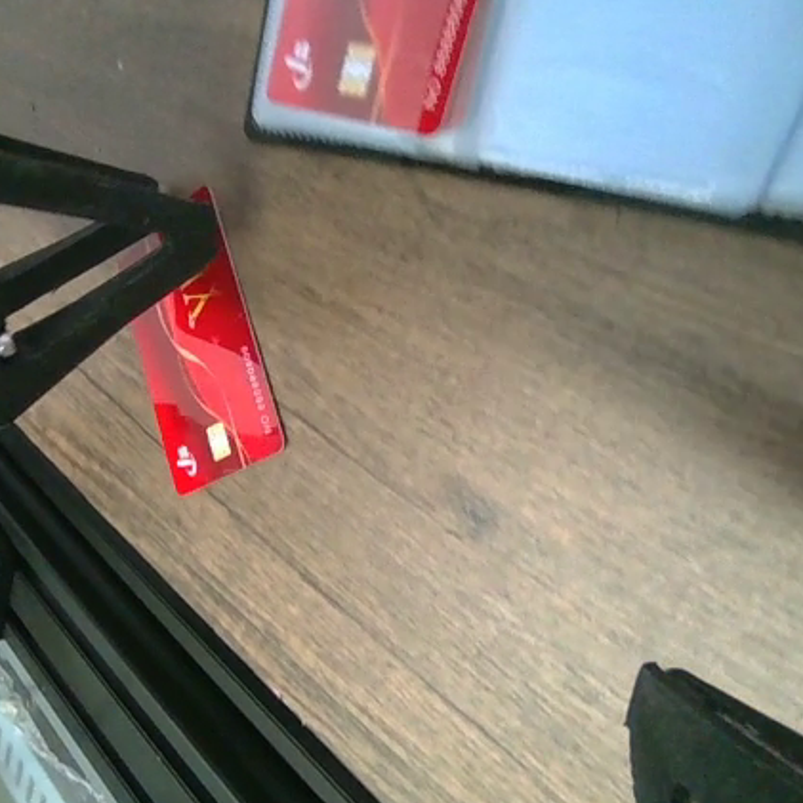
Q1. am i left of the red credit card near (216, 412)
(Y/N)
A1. N

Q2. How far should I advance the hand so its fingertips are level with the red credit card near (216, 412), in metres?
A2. 0.141 metres

